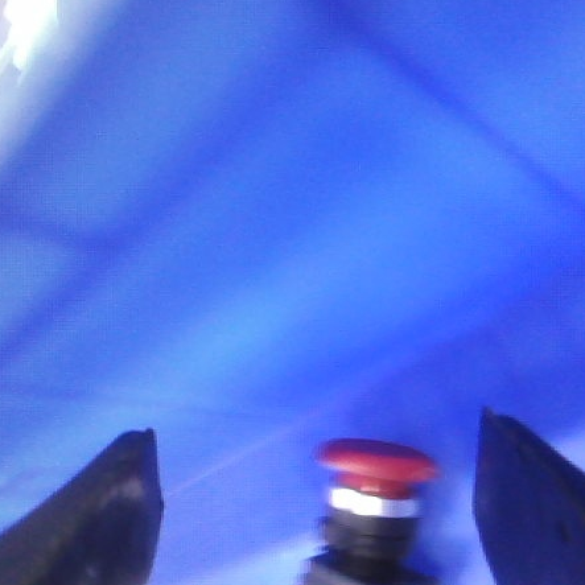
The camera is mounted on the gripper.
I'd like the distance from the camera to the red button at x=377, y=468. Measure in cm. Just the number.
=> 20
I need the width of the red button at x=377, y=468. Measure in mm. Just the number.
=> 17
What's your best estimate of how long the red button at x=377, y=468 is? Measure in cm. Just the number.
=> 4
